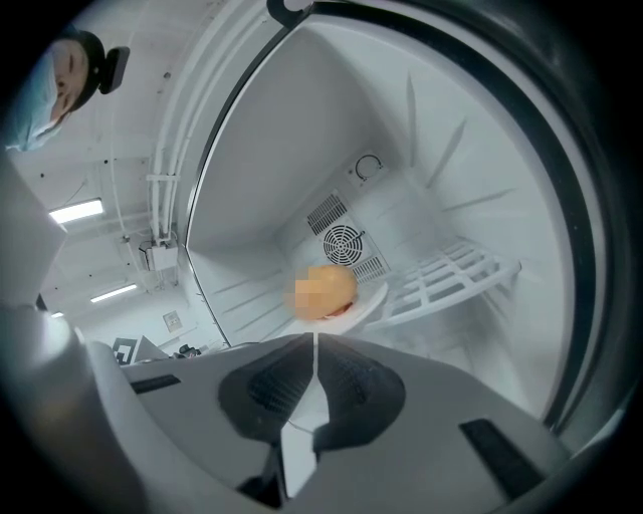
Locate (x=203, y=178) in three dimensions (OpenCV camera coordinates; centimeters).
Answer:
(-14.2, -9.7, 14.7)

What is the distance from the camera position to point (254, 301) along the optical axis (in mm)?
295

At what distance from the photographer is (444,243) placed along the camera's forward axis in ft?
0.655

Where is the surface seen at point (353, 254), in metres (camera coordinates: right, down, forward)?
(0.065, -0.006, 0.290)

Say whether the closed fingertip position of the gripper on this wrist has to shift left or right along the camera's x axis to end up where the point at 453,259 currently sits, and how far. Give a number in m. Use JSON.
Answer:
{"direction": "right", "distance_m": 0.157}

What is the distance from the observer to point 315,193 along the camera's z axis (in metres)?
0.303

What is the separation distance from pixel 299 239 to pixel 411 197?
0.245 metres

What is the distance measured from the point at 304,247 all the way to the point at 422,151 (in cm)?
28.5

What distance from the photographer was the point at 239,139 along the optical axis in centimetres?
13.0

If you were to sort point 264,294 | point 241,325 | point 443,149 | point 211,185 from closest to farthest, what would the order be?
point 443,149, point 211,185, point 241,325, point 264,294

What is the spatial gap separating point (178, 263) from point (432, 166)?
4.236 metres

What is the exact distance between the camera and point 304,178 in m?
0.256

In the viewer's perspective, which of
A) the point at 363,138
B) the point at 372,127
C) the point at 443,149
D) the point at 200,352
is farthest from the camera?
the point at 200,352

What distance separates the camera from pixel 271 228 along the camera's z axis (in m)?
0.366

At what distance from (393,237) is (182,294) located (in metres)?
4.937

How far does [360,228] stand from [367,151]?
0.141 metres

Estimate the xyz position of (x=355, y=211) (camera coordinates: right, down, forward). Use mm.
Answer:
(66, -86, 271)

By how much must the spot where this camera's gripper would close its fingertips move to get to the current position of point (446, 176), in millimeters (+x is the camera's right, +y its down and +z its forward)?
(122, -127, -3)

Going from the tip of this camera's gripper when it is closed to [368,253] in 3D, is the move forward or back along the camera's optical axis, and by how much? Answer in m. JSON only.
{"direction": "forward", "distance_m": 0.169}

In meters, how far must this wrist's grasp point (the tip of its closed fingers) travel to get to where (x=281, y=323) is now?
0.238

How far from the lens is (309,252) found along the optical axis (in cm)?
34.7

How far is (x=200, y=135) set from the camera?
0.965m

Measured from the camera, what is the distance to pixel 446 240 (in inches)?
7.73

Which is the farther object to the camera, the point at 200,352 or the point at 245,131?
the point at 200,352

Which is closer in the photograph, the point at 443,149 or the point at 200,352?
the point at 443,149

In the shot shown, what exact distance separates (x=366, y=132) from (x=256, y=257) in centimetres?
33.7
